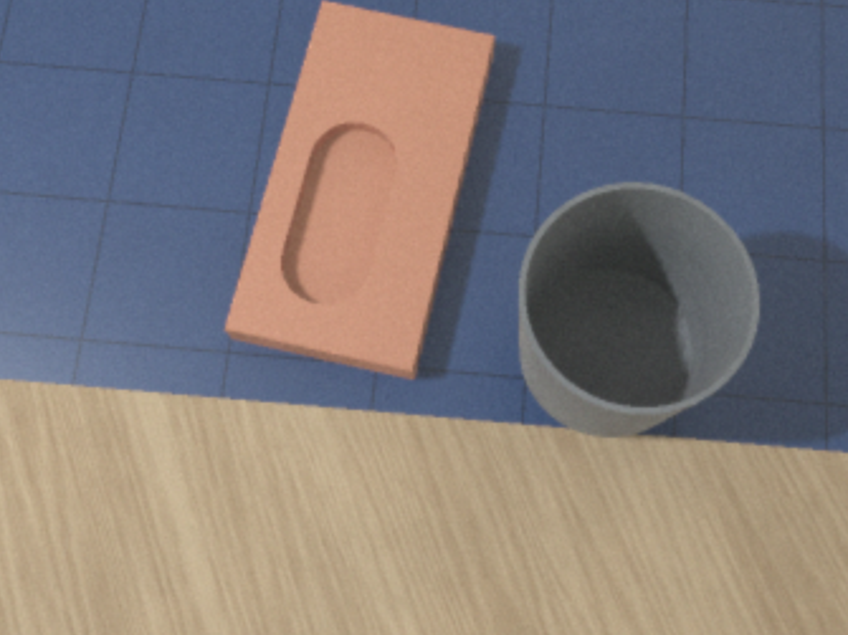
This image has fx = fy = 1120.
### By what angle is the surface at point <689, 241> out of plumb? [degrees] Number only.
3

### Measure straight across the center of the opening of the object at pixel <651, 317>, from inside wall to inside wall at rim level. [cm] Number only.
6.4

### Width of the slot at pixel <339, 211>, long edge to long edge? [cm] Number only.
3.0

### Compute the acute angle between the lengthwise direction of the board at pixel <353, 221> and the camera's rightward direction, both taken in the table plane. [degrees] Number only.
77

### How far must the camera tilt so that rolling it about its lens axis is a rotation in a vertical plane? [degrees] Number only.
75

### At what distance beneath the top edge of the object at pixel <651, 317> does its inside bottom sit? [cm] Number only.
6.5

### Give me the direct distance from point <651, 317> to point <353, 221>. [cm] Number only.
10.7

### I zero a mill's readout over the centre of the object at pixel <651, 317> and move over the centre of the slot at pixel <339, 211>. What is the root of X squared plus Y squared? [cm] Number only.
10.1

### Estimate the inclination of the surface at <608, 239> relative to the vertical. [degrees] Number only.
3

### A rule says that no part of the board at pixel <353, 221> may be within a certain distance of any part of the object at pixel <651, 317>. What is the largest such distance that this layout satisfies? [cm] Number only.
3.1

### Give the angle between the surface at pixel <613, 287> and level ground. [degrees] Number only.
0

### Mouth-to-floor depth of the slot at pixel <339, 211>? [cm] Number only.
0.7

